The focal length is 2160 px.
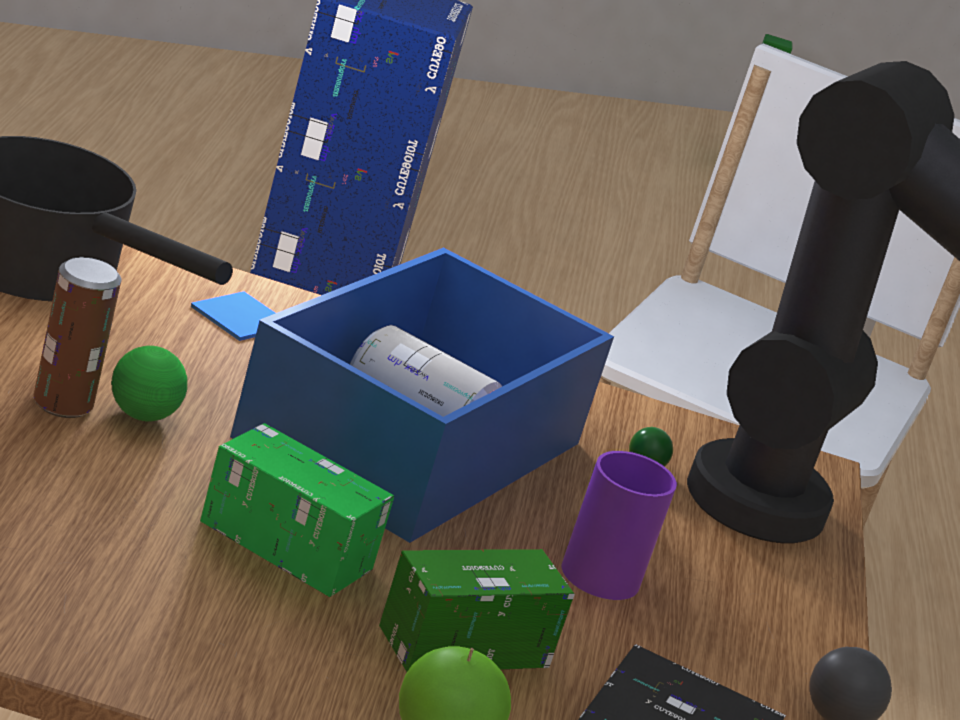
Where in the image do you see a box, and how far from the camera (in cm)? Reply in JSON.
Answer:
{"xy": [296, 509], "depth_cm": 173.4}

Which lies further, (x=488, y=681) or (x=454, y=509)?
(x=454, y=509)

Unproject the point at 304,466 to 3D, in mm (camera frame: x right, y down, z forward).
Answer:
(-143, 87, 1764)

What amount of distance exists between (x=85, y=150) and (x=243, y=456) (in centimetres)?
53.4

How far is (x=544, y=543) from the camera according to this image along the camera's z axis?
190.9 cm

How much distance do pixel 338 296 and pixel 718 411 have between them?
1.143 meters

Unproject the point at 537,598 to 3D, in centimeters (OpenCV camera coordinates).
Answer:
(4.5, 18.7, 169.1)

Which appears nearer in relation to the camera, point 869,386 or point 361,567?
point 361,567

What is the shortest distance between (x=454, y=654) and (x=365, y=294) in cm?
51.1

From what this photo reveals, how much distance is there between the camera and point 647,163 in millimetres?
5183

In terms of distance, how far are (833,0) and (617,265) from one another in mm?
1451

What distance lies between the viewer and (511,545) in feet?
6.203

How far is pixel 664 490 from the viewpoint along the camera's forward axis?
186.0 cm

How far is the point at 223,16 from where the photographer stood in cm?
504.5

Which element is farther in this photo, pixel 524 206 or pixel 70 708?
pixel 524 206

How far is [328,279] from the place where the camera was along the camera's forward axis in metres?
3.287

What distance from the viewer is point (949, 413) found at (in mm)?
4360

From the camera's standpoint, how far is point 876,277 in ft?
6.409
